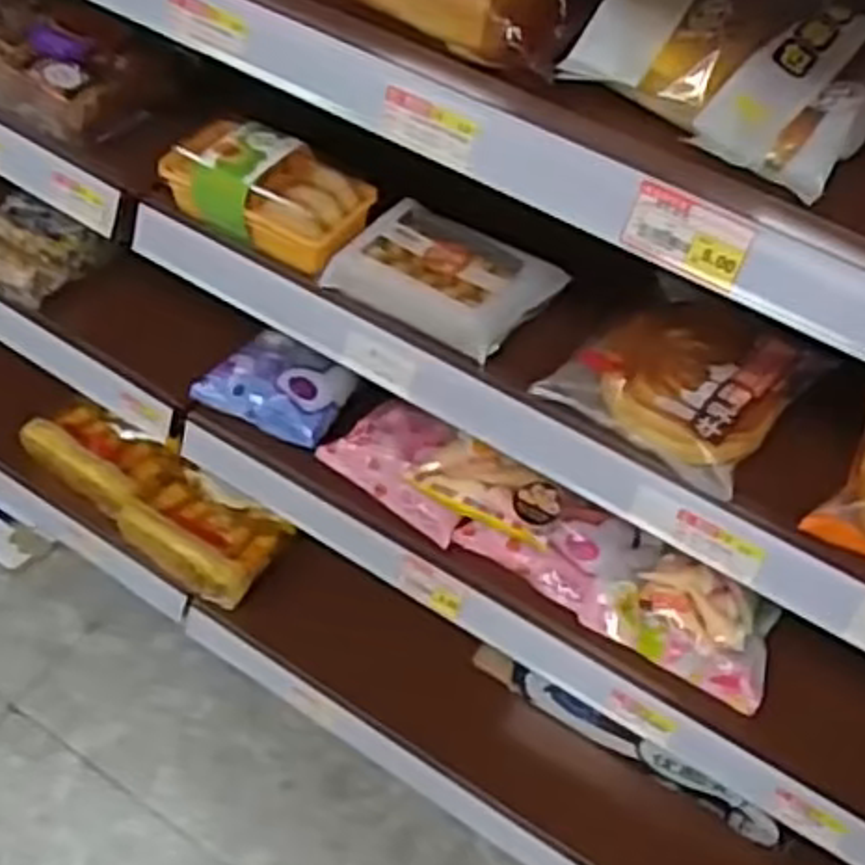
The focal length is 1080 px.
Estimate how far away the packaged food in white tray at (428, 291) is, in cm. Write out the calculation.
Edge pixels: (318, 282), (568, 277)
Actual span ≈ 18.8 cm
Span in pixels = √((568 - 318)² + (282 - 277)²) = 250 px
Distance = focal length · actual span / span in pixels = 1080 · 18.8 / 250 = 81.2 cm
